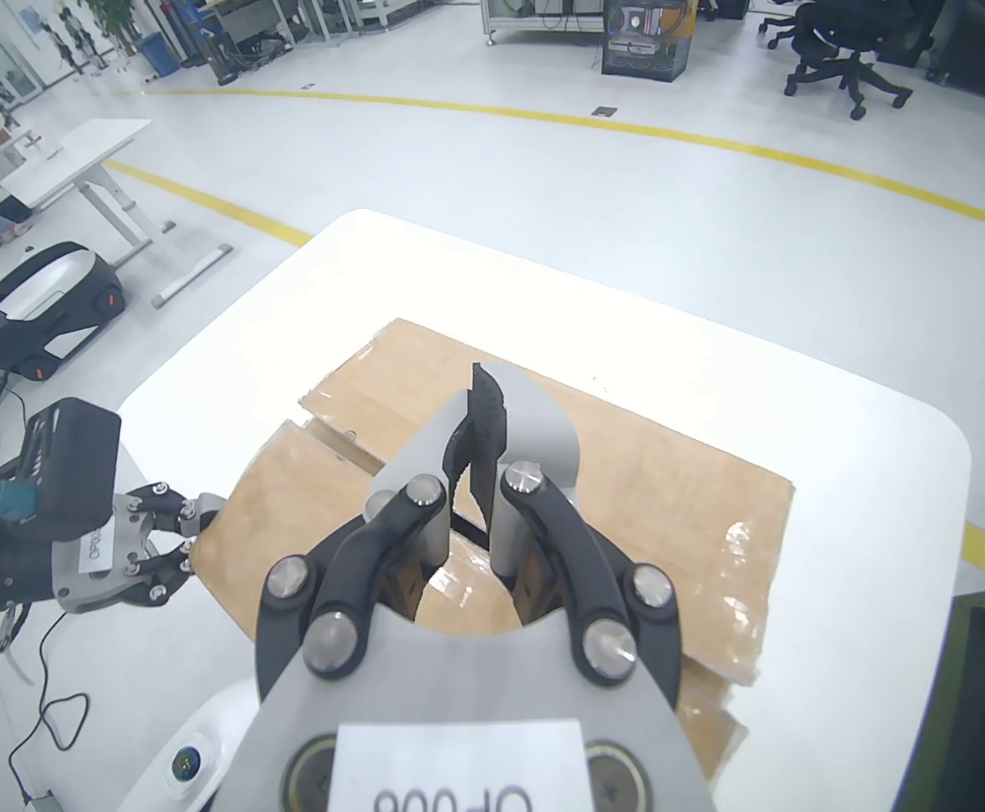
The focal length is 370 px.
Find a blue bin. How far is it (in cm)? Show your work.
Pixel: (156, 54)
Edges: (146, 35), (170, 74)
Size in the image = sqrt((170 - 146)^2 + (74 - 35)^2) = 46 px
Real size ≈ 47.1 cm
Depth = focal length * real size / size in the image = 370 * 47.1 / 46 = 378.8 cm
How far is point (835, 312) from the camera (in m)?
1.125
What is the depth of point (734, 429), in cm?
38.4
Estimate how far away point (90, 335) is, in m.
1.687
